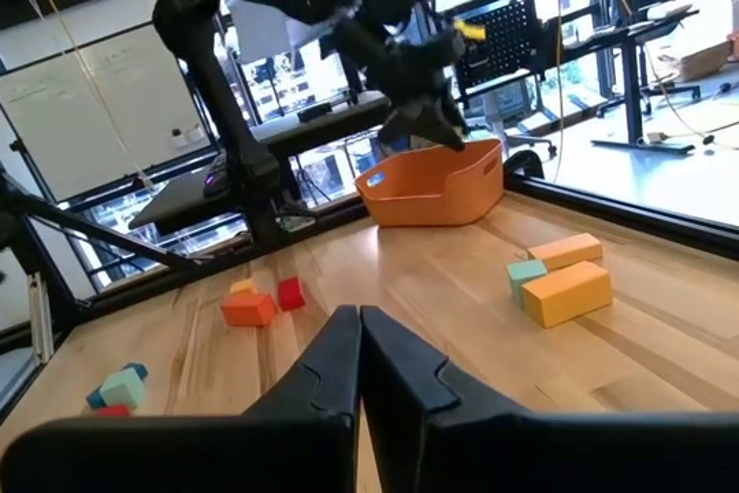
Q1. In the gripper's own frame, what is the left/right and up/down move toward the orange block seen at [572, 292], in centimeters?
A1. 18.9 to the right, 10.1 down

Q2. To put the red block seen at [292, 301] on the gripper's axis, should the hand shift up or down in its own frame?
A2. down

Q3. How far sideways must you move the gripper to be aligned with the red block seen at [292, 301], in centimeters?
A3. 4.7 to the left

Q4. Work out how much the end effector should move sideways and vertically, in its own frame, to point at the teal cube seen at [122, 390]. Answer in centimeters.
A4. 21.0 to the left, 23.4 down

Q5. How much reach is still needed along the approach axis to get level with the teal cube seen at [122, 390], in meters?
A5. 0.269

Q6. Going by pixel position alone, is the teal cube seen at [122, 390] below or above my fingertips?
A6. below

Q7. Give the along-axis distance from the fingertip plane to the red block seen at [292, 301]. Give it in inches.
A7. 15.3

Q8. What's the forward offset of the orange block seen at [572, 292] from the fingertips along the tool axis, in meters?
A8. 0.223

